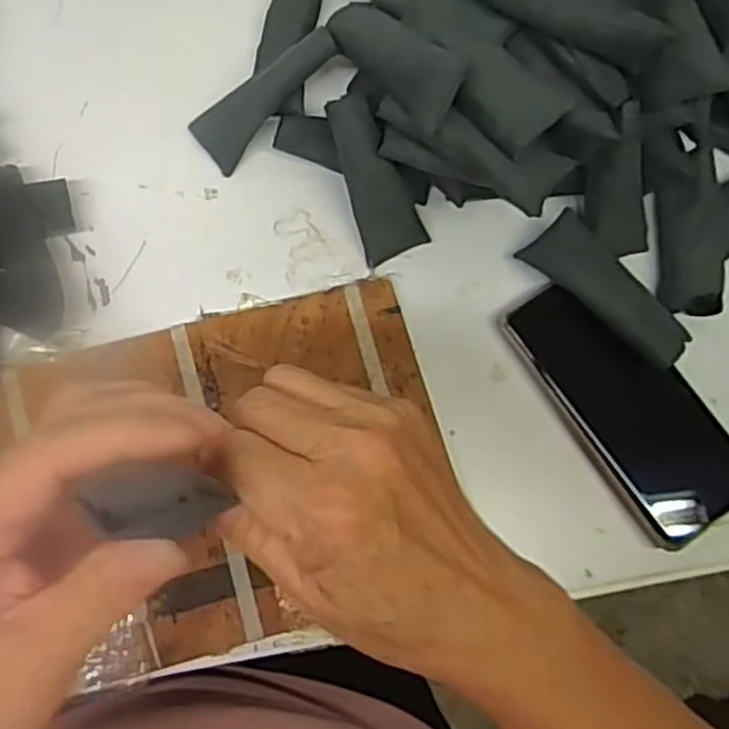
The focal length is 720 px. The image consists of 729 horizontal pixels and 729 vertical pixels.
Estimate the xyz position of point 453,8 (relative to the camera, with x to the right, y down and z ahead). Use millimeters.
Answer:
(48, -206, 415)

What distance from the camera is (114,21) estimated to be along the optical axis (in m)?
0.45

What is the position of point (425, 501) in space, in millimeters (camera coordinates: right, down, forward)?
(15, 40, 237)

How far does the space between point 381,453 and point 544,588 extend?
0.08 meters

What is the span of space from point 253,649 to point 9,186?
11.85 inches

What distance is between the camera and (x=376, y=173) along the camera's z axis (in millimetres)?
438

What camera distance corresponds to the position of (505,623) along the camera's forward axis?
0.25 meters

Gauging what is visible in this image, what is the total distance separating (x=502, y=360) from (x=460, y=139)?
140 millimetres

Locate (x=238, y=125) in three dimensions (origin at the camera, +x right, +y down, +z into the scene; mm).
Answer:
(-81, -153, 437)

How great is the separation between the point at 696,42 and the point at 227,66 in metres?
0.27

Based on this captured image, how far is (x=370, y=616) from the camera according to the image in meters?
0.23

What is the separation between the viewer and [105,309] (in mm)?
418

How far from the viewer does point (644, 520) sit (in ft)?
1.57

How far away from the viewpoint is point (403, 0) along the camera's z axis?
416 mm

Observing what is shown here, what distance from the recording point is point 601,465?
48.3 cm

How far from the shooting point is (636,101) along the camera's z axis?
1.458 ft

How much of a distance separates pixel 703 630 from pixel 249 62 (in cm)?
120.4

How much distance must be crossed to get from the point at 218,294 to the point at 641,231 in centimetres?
27.0
